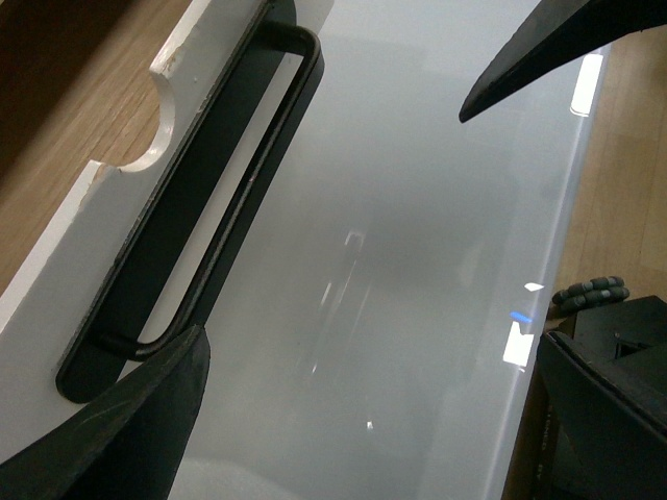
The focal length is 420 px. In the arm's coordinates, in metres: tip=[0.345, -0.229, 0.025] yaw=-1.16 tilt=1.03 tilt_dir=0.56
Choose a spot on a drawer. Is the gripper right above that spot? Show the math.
Drawer: at (63, 266)
Where the gripper would land: (410, 427)
Offset right in the image: about -0.100 m
Offset up in the image: about 0.031 m
Image right, in the arm's axes = (cos(yaw), sin(yaw)) = (cos(-1.16), sin(-1.16)) = (0.399, -0.917)
Image up, in the arm's axes = (-sin(yaw), cos(yaw)) = (0.917, 0.399)
Move = offset right * image right + offset up * image up = -0.100 * (0.399, -0.917) + 0.031 * (0.917, 0.399) = (-0.011, 0.104) m
Goal = tip + move = (0.345, -0.229) + (-0.011, 0.104) = (0.334, -0.125) m
Distance to move = sqrt((-0.011)^2 + 0.104^2) = 0.105 m
Lined up (within 0.02 m)? 0.105 >= 0.02, so no
